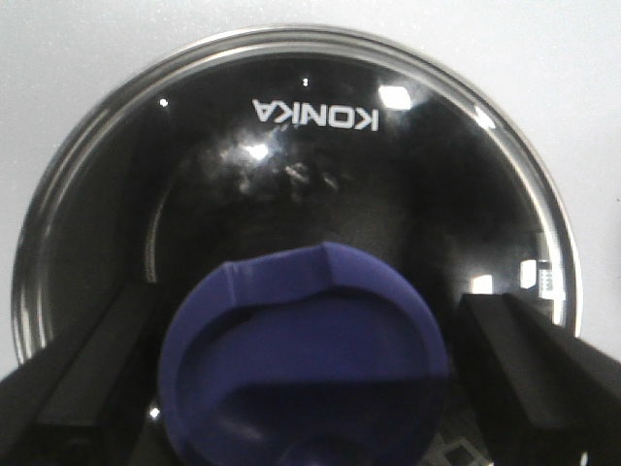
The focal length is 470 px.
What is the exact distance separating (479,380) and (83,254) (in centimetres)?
12.0

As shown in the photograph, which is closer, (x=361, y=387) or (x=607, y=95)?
(x=361, y=387)

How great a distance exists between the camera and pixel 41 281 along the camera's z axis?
142mm

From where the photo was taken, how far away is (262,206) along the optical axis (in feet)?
0.522

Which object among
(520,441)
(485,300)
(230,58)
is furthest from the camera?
(230,58)

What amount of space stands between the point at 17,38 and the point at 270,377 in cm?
21.8

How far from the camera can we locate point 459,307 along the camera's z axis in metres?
0.105

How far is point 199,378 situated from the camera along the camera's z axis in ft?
0.293

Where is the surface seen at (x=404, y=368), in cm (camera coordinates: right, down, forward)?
(1.7, 2.9, 8.8)

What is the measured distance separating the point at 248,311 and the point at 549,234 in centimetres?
10.2

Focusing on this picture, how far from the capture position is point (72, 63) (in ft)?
0.738

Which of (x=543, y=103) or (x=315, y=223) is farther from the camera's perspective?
(x=543, y=103)

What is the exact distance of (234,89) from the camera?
152 mm

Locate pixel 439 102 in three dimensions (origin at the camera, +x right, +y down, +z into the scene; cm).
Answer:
(4.0, -3.4, 15.0)

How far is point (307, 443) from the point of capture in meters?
0.090

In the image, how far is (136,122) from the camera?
14.9cm

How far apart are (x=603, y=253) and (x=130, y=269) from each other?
221 millimetres

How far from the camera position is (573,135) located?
23.2 cm

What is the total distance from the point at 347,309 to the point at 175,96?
0.097 m

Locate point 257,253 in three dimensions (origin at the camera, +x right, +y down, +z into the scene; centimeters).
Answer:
(-1.8, 1.4, 16.0)

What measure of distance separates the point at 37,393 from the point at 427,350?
0.065 meters

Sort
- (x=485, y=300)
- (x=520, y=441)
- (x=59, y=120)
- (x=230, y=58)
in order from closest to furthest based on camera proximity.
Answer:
(x=520, y=441) → (x=485, y=300) → (x=230, y=58) → (x=59, y=120)

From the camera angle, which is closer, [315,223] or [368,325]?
[368,325]
